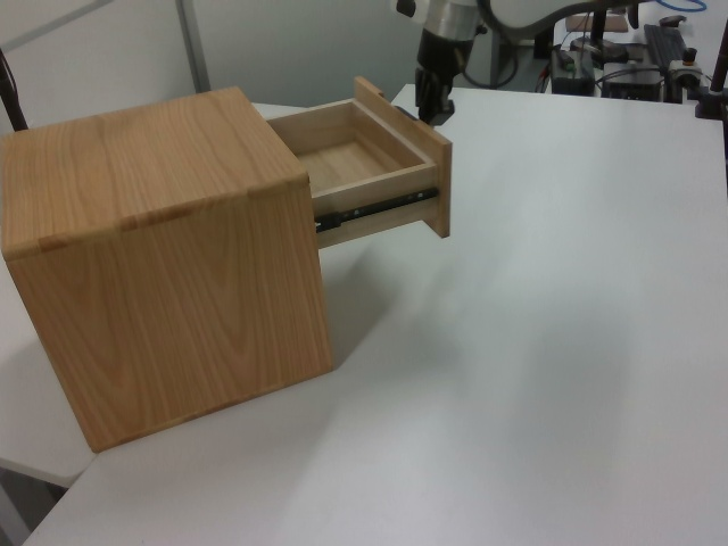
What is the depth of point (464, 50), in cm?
97.3
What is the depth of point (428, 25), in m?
0.955
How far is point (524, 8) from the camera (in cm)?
80.7
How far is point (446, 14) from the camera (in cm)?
92.9
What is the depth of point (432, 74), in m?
1.026
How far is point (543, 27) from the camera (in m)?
0.831
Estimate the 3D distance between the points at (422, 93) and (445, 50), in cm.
9.9
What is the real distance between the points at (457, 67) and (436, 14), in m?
0.085
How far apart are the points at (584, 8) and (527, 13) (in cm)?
6.5
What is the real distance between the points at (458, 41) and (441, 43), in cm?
2.4
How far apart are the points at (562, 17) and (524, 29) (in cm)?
4.5
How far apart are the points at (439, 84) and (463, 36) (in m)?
0.078
